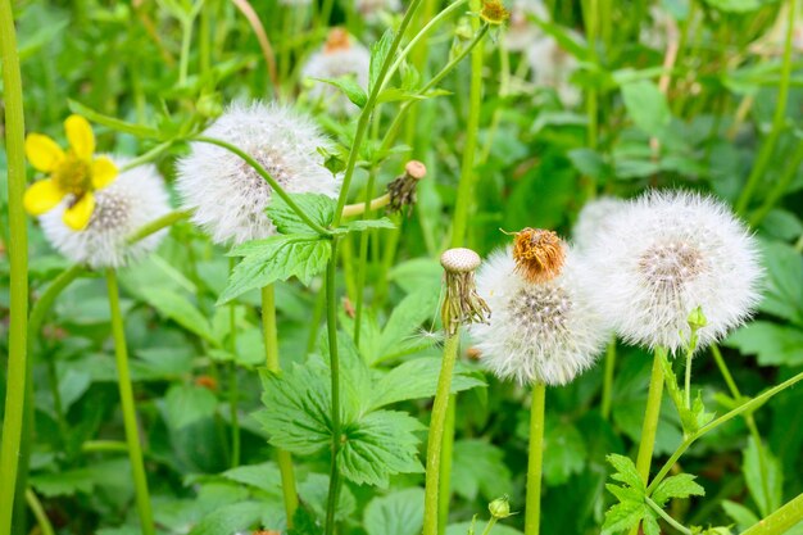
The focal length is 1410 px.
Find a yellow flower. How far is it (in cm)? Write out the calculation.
Pixel: (68, 173)
Endpoints: (64, 223), (73, 116)
Size in pixels = √((73 − 64)² + (223 − 116)²) = 107 px
Real size ≈ 2.4 cm
Distance = focal length × real size ÷ size in pixels = 1410 × 2.4 ÷ 107 = 31.6 cm
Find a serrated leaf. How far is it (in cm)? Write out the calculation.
Pixel: (276, 262)
Endpoints: (218, 298), (330, 244)
Size in pixels = √((330 − 218)² + (298 − 244)²) = 124 px
Real size ≈ 3.0 cm
Distance = focal length × real size ÷ size in pixels = 1410 × 3.0 ÷ 124 = 34.1 cm
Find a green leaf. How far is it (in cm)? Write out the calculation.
Pixel: (418, 381)
Endpoints: (371, 389), (473, 372)
Size in pixels = √((473 − 371)² + (389 − 372)²) = 103 px
Real size ≈ 2.9 cm
Distance = focal length × real size ÷ size in pixels = 1410 × 2.9 ÷ 103 = 39.7 cm
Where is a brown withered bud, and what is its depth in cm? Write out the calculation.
Pixel: (538, 254)
Endpoints: (524, 230), (552, 279)
Size in pixels = √((552 − 524)² + (279 − 230)²) = 56 px
Real size ≈ 1.5 cm
Distance = focal length × real size ÷ size in pixels = 1410 × 1.5 ÷ 56 = 37.8 cm
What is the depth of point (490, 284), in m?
0.385
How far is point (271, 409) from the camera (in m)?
0.379
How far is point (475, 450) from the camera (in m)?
0.503
